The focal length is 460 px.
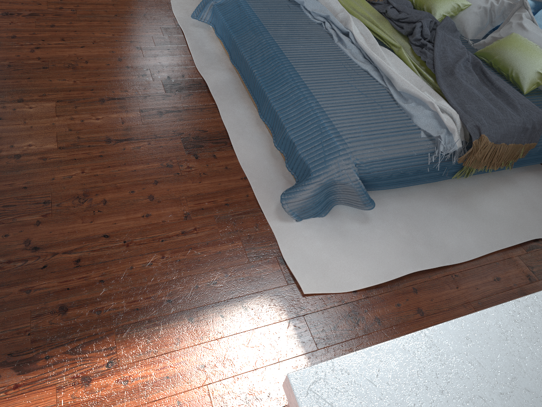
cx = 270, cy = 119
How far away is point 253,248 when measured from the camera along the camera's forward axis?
1.94m

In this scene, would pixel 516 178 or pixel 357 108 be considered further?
pixel 516 178

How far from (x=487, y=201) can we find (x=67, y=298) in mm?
2024

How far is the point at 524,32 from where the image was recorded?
9.95ft

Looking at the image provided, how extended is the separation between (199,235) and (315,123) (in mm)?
763

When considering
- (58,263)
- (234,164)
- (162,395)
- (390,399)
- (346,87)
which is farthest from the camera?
(346,87)

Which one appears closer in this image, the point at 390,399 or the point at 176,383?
the point at 390,399

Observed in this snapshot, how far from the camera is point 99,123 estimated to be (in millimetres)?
2385

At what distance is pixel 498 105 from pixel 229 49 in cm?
162

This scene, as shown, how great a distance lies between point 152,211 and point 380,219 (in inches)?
41.1

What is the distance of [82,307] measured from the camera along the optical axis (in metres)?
1.62

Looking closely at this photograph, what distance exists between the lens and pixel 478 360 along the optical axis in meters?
0.78

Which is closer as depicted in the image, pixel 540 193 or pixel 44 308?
pixel 44 308

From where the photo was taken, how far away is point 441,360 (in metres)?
0.77

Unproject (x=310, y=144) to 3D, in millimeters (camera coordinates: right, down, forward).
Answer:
(186, 119, 2177)

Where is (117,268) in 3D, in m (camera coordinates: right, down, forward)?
(-0.58, 0.57, 1.76)

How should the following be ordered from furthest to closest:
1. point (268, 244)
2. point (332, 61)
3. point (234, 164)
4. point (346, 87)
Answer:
point (332, 61)
point (346, 87)
point (234, 164)
point (268, 244)

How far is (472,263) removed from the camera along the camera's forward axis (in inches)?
82.5

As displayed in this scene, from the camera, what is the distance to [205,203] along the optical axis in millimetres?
2092

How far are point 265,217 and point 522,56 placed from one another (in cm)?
194

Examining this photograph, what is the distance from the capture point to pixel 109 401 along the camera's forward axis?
55.4 inches

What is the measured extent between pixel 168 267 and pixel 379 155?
1050mm

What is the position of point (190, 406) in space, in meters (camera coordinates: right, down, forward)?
(-0.25, 0.89, 1.44)
